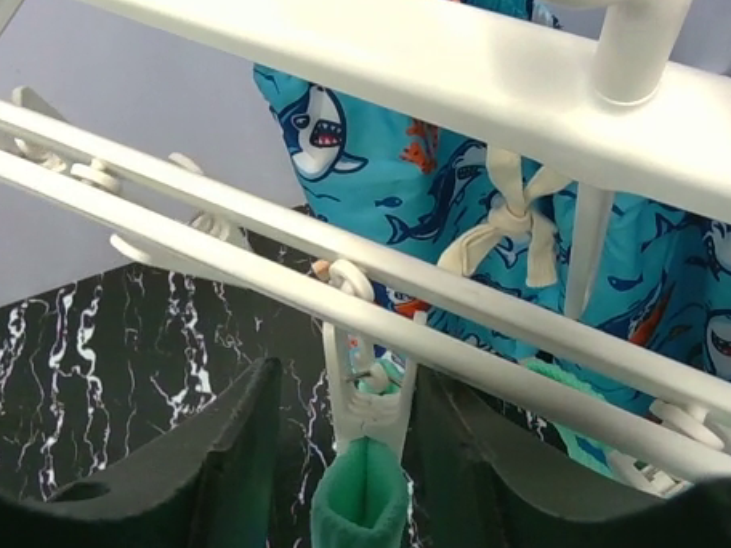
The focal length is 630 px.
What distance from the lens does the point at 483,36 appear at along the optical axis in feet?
0.423

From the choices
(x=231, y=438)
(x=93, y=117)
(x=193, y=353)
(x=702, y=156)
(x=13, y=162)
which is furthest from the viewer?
(x=193, y=353)

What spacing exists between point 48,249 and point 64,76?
0.269 m

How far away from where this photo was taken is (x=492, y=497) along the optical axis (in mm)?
74

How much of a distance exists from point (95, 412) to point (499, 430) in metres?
0.682

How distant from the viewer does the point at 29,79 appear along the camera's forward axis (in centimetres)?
51.1

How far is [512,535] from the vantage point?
0.198ft

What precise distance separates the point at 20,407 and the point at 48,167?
685 millimetres

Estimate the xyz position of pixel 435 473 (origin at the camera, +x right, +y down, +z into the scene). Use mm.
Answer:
(13, 37, 115)

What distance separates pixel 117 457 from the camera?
0.653 m

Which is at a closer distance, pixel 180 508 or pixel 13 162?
pixel 180 508

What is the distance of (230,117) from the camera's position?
59.4 cm

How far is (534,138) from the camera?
0.409 ft

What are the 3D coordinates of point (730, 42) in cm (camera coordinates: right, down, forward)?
(34.7, -22.0, 60.4)

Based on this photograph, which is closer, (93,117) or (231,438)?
(231,438)

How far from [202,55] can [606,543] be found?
1.790 feet

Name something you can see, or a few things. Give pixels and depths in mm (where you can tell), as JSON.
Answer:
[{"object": "mint-green sock", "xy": [356, 543]}, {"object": "white hanger", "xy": [316, 39]}, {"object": "white clip", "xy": [350, 278], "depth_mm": 123}]

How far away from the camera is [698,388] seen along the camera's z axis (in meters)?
0.108
